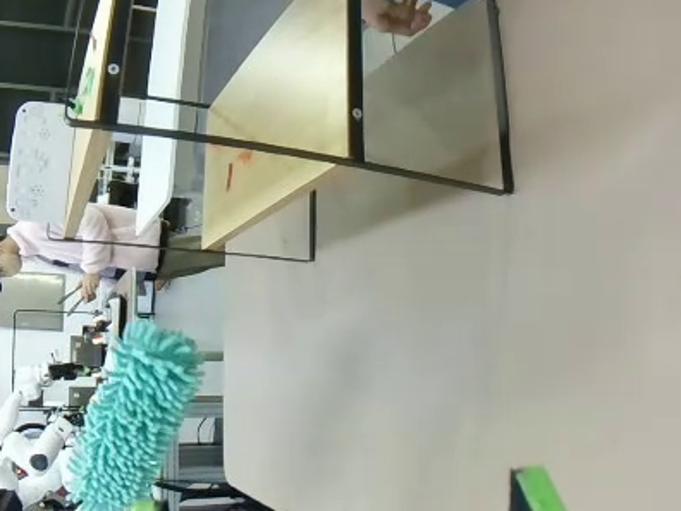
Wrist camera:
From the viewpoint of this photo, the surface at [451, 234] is 594 millimeters away.
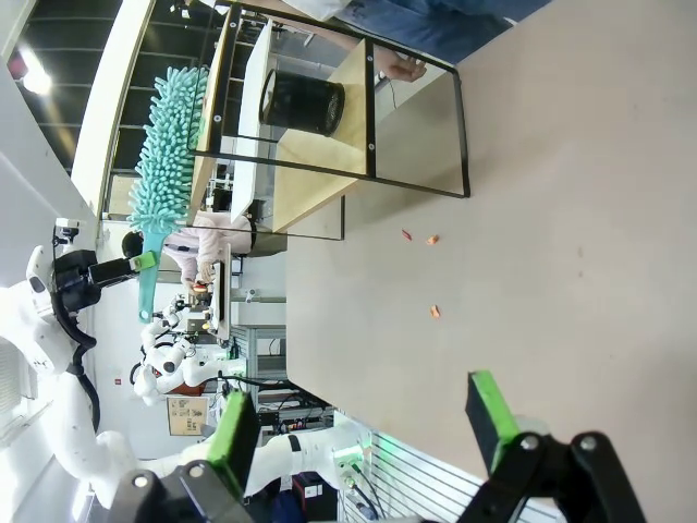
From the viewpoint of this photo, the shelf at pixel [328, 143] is 540 millimeters away.
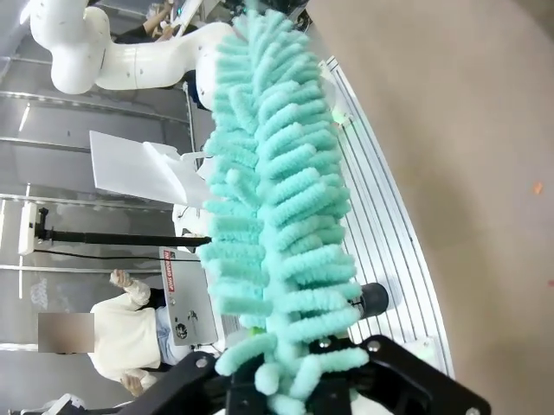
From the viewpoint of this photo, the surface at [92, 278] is 2136 millimeters away.
